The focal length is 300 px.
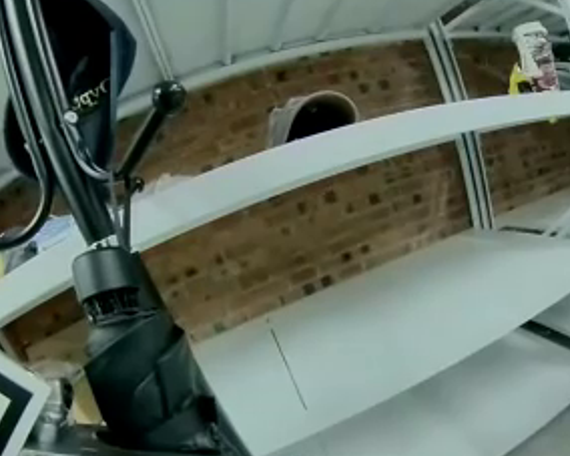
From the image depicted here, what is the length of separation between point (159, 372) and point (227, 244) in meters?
0.943

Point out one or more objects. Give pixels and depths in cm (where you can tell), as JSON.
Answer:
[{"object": "umbrella", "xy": [143, 376], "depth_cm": 14.8}, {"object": "rack", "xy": [51, 71]}]

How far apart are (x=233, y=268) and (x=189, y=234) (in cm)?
19.7

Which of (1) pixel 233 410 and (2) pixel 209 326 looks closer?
(1) pixel 233 410

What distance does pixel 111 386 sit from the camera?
0.144 meters

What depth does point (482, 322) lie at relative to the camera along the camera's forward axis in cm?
57.6

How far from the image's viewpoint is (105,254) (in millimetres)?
176

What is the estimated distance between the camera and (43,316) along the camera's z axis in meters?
0.950

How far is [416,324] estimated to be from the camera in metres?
0.666

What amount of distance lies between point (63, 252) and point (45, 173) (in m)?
0.186

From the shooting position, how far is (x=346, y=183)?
1.159m

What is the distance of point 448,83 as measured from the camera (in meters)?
1.144

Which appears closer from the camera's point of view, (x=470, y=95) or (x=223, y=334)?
(x=223, y=334)

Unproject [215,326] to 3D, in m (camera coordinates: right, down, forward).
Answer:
(-0.265, 0.359, 1.081)

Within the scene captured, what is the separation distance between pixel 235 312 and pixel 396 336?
640mm

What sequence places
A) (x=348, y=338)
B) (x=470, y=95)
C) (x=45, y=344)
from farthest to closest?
(x=470, y=95) > (x=45, y=344) > (x=348, y=338)

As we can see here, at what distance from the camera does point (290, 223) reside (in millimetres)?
1124

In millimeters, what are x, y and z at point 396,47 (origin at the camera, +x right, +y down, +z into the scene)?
(432, -756, 1179)
